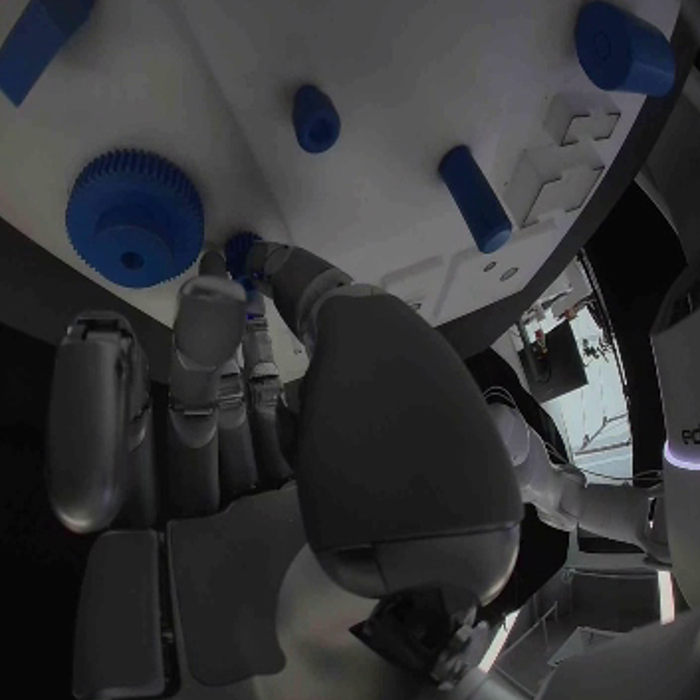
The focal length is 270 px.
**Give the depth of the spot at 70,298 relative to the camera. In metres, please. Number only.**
0.105

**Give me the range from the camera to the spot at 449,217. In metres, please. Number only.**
0.165

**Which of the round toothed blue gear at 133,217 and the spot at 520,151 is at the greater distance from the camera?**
spot at 520,151

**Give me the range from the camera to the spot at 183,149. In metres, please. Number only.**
0.074

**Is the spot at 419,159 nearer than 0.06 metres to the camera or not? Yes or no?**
No

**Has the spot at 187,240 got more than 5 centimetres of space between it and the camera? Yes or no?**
Yes

